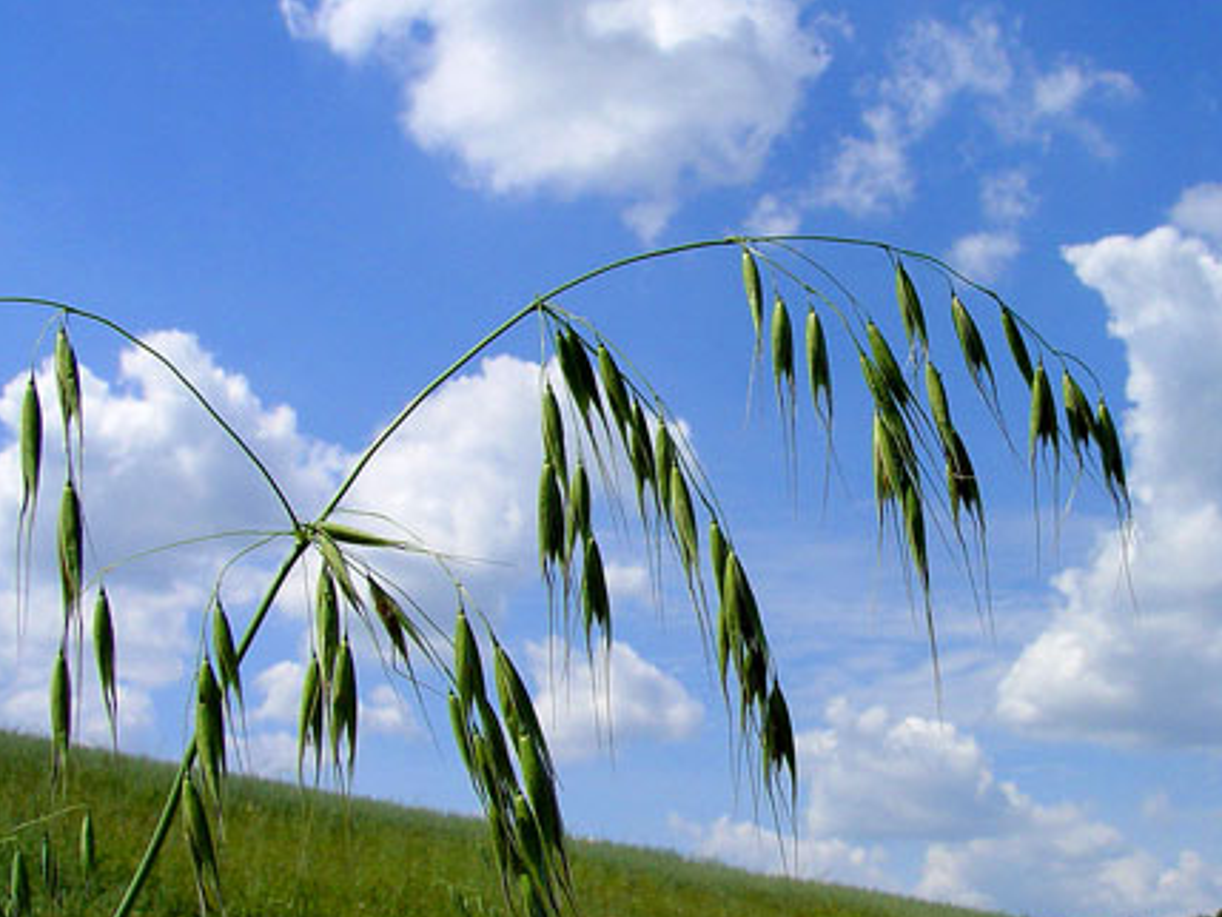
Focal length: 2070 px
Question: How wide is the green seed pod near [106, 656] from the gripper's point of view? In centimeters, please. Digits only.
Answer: 0.4

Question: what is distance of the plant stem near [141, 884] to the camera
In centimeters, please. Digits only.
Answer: 47.9

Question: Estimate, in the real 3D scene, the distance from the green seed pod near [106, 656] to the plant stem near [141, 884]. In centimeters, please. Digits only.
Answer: 5.7

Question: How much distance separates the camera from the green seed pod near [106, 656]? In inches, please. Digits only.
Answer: 19.7

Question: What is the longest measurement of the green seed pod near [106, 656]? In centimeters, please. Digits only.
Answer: 3.7

